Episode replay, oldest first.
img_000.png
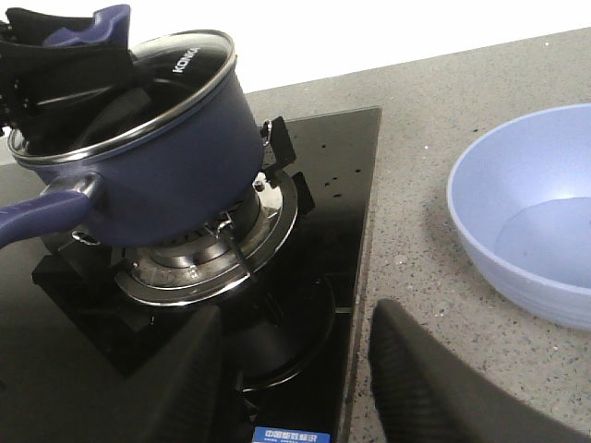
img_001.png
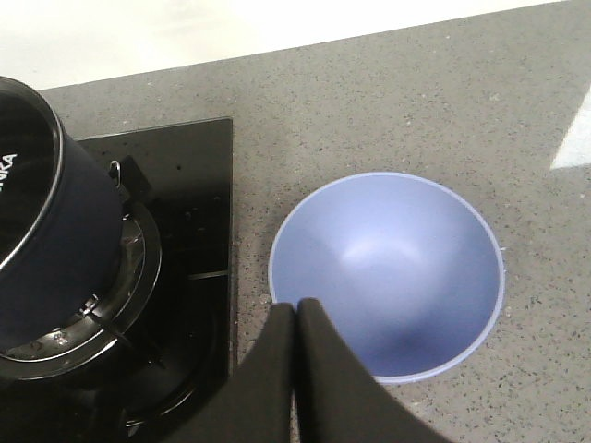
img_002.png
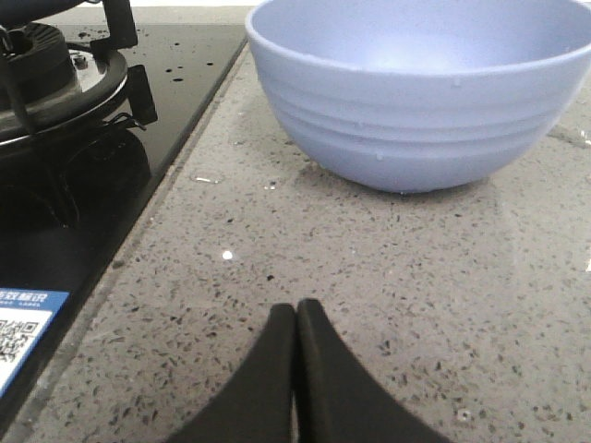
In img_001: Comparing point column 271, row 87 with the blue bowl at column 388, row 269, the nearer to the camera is the blue bowl at column 388, row 269.
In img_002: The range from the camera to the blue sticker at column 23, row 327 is 0.153 meters.
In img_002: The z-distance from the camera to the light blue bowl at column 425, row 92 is 0.152 meters.
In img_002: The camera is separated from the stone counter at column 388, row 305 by 0.164 meters.
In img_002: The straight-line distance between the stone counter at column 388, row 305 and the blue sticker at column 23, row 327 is 0.125 meters.
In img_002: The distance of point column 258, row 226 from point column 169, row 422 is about 0.091 meters.
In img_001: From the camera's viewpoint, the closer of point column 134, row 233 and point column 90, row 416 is point column 90, row 416.
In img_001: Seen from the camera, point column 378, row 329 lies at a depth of 0.337 meters.
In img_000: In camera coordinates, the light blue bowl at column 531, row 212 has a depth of 0.316 meters.
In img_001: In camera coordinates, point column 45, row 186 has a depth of 0.264 meters.
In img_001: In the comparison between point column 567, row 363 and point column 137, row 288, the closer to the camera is point column 567, row 363.
